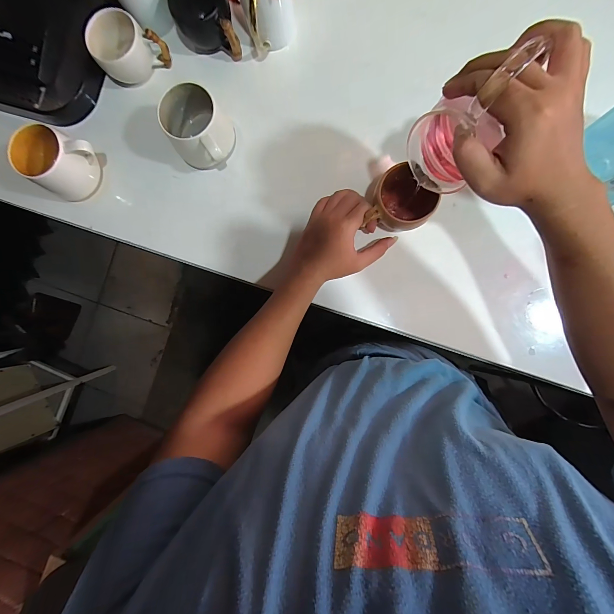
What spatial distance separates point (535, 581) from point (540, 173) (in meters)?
0.263

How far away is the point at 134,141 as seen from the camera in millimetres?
470

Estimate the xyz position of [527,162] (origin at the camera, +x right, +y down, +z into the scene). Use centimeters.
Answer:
(17.1, -11.2, 22.8)

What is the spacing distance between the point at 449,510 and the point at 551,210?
0.247 m

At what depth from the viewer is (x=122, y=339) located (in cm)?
144.2

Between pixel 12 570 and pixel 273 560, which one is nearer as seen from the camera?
pixel 273 560

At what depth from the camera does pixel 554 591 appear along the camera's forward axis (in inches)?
5.17

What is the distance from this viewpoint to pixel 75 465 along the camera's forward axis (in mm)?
1053

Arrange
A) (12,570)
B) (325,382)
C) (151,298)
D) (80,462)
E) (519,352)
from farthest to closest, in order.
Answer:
(151,298) → (80,462) → (12,570) → (519,352) → (325,382)

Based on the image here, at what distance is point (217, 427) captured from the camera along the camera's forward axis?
0.958 ft

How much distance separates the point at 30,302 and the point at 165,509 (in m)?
1.787

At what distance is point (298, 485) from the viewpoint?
0.189m

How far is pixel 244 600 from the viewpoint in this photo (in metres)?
0.138

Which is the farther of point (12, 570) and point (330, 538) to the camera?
point (12, 570)

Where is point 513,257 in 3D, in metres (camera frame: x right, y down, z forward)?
(0.290, -0.069, 0.412)

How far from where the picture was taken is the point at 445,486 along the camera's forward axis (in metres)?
0.179

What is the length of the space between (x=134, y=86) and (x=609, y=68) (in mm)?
788

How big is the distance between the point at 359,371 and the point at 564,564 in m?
0.209

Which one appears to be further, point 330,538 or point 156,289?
point 156,289

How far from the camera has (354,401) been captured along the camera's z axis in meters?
0.275

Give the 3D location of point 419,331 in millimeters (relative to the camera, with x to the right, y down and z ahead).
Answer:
(171, 38, 445)

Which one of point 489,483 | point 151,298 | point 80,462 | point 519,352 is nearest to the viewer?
point 489,483

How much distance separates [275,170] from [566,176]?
13.51 inches
